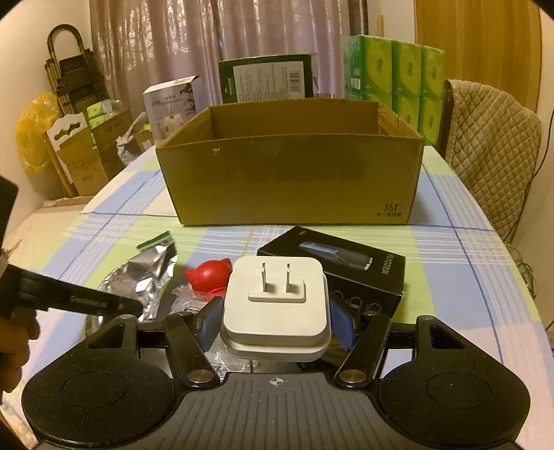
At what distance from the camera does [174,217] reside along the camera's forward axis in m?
0.399

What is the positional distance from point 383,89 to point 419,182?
22.4 centimetres

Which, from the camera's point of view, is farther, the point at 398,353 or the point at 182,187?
the point at 182,187

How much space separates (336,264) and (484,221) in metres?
0.321

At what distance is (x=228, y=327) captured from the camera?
0.360 ft

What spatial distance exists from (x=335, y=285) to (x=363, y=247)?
63 mm

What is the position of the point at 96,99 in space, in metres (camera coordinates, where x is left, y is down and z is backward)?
(1.374, -1.064, -1.389)

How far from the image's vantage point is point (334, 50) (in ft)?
3.684

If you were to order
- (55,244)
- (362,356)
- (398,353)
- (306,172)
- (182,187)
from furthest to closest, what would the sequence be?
(55,244)
(182,187)
(306,172)
(398,353)
(362,356)

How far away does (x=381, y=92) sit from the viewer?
461 millimetres

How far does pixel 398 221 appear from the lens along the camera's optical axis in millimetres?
333

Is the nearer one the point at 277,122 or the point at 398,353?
the point at 398,353

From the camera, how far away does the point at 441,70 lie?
43.1 centimetres

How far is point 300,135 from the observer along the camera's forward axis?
26.7cm

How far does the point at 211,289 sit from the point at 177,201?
6.56 inches

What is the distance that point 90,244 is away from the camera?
364 mm

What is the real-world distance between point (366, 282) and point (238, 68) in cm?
50.9

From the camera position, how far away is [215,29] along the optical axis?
3.617 feet

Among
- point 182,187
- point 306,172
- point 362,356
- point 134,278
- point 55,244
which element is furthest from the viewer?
point 55,244

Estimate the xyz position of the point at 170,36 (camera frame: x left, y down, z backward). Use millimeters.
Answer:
(672, -1282, -1152)

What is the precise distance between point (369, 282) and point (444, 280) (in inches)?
5.51

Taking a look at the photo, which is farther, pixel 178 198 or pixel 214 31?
pixel 214 31

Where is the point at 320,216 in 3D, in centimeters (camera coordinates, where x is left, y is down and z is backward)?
(-5.7, -3.1, -34.1)
